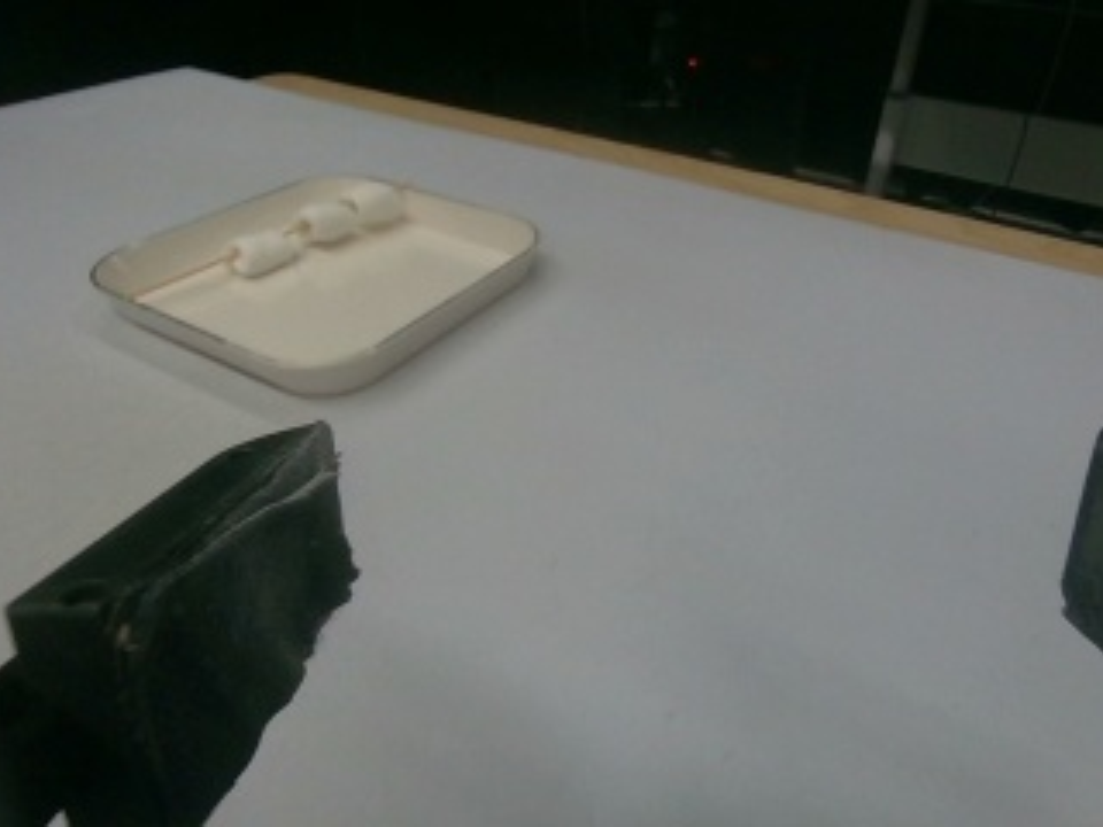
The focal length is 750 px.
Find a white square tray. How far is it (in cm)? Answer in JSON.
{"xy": [318, 322], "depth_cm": 31.5}
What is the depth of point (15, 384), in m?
0.276
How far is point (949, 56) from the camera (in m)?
1.530
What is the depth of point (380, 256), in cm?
36.5
